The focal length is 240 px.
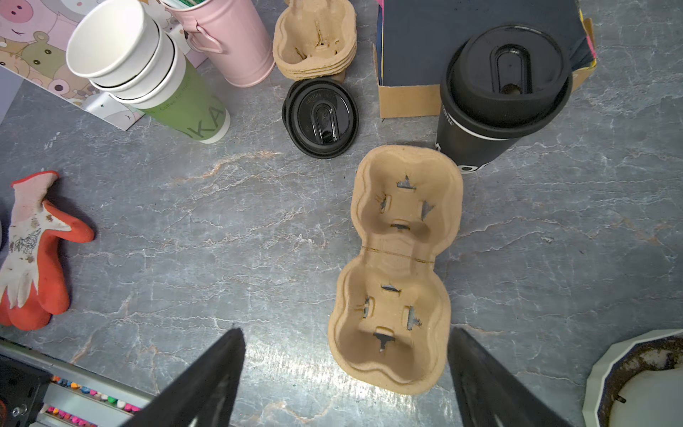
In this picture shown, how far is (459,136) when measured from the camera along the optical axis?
207 millimetres

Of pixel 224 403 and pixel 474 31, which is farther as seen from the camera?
pixel 474 31

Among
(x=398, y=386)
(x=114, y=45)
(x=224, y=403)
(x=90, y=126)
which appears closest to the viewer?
(x=224, y=403)

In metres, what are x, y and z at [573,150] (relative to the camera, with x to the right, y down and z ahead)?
(0.256, -0.059, 0.266)

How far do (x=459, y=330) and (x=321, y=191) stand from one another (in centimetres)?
23.6

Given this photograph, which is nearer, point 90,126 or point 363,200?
point 363,200

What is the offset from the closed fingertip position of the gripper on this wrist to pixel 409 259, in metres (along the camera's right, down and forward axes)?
(0.062, -0.005, 0.132)

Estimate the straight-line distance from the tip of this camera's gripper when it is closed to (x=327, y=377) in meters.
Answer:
0.198

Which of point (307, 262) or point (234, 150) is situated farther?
point (234, 150)

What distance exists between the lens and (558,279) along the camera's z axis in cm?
23.9

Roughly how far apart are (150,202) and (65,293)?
0.514 feet

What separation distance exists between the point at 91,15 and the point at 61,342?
14.80 inches

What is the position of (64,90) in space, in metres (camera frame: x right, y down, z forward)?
(-0.350, -0.137, 0.300)

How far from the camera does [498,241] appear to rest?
258 mm

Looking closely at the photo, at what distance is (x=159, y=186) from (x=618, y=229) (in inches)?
22.16

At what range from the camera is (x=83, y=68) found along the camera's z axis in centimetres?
22.0

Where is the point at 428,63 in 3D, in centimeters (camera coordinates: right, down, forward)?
(9.5, -14.9, 26.7)

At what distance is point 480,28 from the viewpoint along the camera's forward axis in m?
0.264

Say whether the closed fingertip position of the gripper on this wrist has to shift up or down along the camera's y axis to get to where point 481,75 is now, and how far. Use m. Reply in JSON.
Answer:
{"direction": "up", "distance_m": 0.140}

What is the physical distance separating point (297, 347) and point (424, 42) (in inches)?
13.88

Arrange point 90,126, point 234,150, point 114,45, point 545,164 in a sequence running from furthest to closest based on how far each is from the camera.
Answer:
point 90,126 > point 234,150 > point 545,164 > point 114,45

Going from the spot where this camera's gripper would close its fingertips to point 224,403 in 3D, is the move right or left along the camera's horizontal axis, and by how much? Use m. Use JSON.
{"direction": "left", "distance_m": 0.042}

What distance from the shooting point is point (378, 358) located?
22.2 centimetres

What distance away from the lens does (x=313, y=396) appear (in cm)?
25.2

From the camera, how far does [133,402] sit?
283 millimetres

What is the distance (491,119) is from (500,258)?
14.6 cm

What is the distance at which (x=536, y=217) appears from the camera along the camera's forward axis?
0.256m
